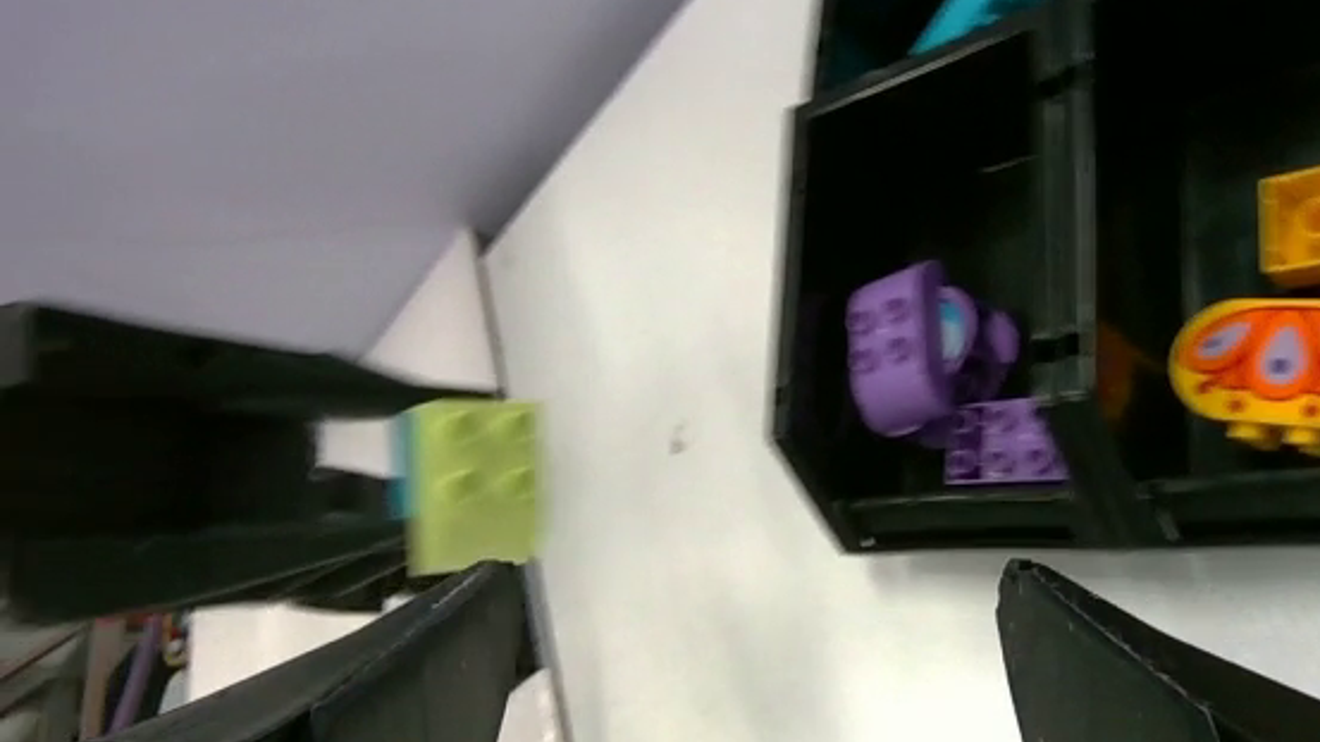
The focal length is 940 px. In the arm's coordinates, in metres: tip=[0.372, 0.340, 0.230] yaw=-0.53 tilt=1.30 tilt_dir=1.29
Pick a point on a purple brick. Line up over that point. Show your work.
Purple brick: pixel (998, 440)
Where the gripper would land: (1218, 682)
Offset right in the picture ~ -0.059 m
Offset up in the picture ~ 0.092 m
Picture right, in the arm's axes = (cos(yaw), sin(yaw)) = (cos(-0.53), sin(-0.53)) = (0.863, -0.506)
Picture up, in the arm's axes = (-sin(yaw), cos(yaw)) = (0.506, 0.863)
Move = offset right * picture right + offset up * picture up = -0.059 * (0.863, -0.506) + 0.092 * (0.506, 0.863) = (-0.004, 0.109) m
Target = tip + move = (0.372, 0.340) + (-0.004, 0.109) = (0.368, 0.449) m
Distance to move = sqrt((-0.004)**2 + 0.109**2) = 0.109 m
Lined up to begin with (within 0.02 m)? 0.109 >= 0.02, so no
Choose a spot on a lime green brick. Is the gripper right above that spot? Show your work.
Lime green brick: pixel (473, 444)
Where the gripper would land: (1218, 682)
Offset right in the picture ~ -0.124 m
Offset up in the picture ~ 0.058 m
Picture right, in the arm's axes = (cos(yaw), sin(yaw)) = (cos(-0.53), sin(-0.53)) = (0.863, -0.506)
Picture up, in the arm's axes = (-sin(yaw), cos(yaw)) = (0.506, 0.863)
Move = offset right * picture right + offset up * picture up = -0.124 * (0.863, -0.506) + 0.058 * (0.506, 0.863) = (-0.078, 0.113) m
Target = tip + move = (0.372, 0.340) + (-0.078, 0.113) = (0.294, 0.453) m
Distance to move = sqrt((-0.078)**2 + 0.113**2) = 0.137 m
Lined up (within 0.02 m)? 0.137 >= 0.02, so no
